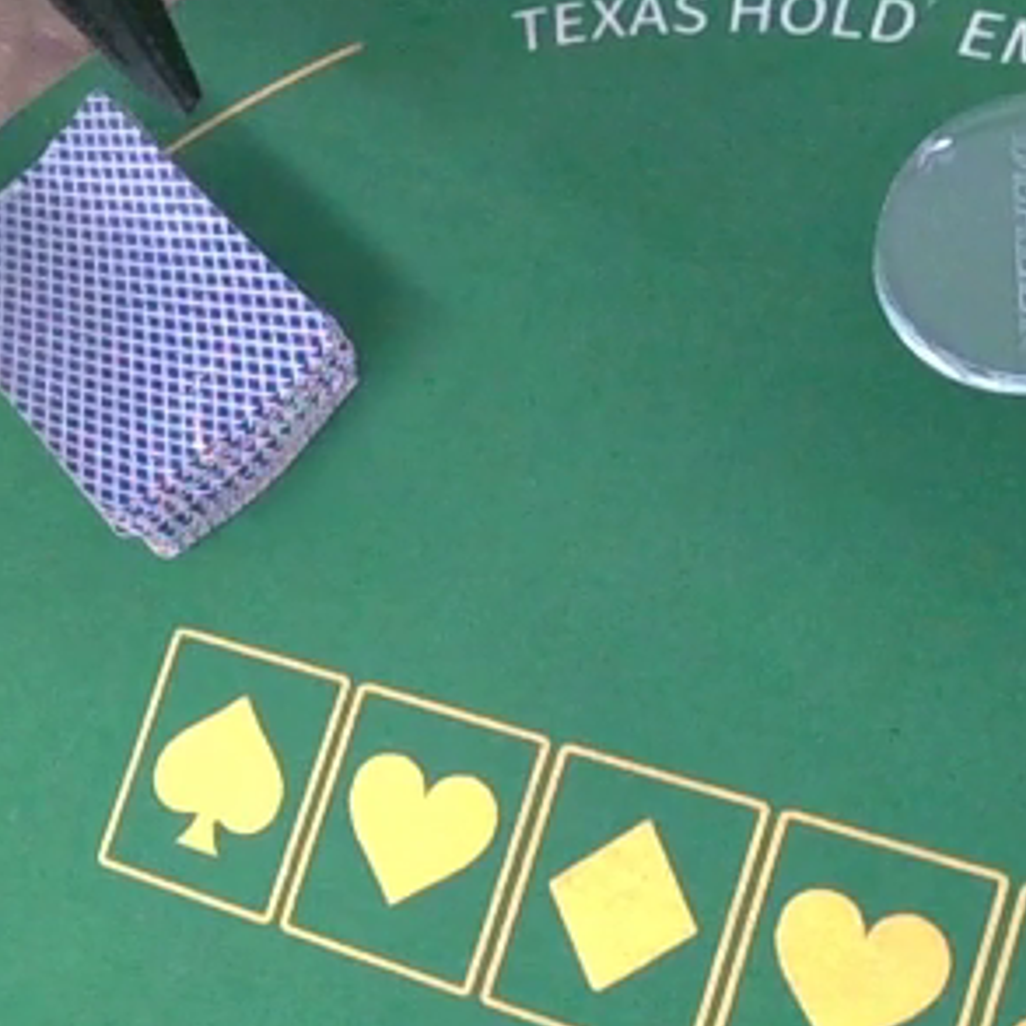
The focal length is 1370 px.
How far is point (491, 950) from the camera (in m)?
0.280
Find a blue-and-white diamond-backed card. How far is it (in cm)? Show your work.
Position in the image: (162, 358)
Edges: (10, 185), (271, 477)
Size in the image = √((271 − 10)² + (477 − 185)²) = 392 px
Actual size ≈ 8.9 cm
Depth = focal length × actual size / size in the image = 1370 × 8.9 / 392 = 31.1 cm
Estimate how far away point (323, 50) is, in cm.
32.4
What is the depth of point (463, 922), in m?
0.282
